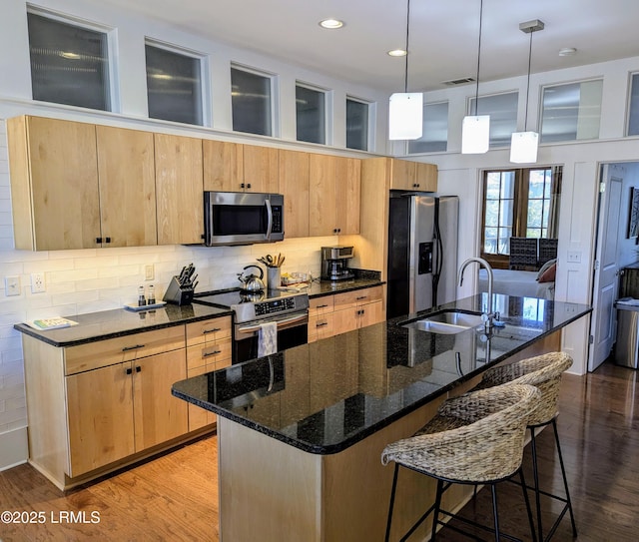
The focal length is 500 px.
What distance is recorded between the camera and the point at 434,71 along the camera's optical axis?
486 cm

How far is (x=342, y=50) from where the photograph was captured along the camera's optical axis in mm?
4215

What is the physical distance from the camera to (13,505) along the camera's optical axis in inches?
108

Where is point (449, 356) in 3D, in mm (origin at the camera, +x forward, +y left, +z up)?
(2340, -614, -405)

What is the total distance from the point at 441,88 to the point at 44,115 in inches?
162

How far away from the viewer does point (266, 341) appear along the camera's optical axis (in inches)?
147

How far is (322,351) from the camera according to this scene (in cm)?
245

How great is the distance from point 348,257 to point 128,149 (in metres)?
2.60

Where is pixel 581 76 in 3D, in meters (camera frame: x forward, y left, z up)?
(4.75, -2.51, 1.86)

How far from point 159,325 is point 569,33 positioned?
12.2 ft

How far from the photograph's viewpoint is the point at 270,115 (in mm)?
4582

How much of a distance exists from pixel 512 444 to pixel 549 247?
8.05 metres

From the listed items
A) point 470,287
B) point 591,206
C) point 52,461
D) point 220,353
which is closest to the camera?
point 52,461

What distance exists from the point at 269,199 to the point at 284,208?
11.3 inches

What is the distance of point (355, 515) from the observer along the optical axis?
187cm

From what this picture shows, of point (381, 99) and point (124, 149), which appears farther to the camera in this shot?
point (381, 99)

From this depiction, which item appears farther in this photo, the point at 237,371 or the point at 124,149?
the point at 124,149

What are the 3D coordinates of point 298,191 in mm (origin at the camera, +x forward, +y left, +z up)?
(4473, 194, 720)

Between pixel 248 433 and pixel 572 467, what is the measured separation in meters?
2.38

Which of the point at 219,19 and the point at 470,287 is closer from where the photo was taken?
the point at 219,19

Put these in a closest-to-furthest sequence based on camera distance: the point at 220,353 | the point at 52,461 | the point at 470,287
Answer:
the point at 52,461
the point at 220,353
the point at 470,287

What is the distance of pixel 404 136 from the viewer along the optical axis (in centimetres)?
242

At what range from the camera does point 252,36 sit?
389 cm
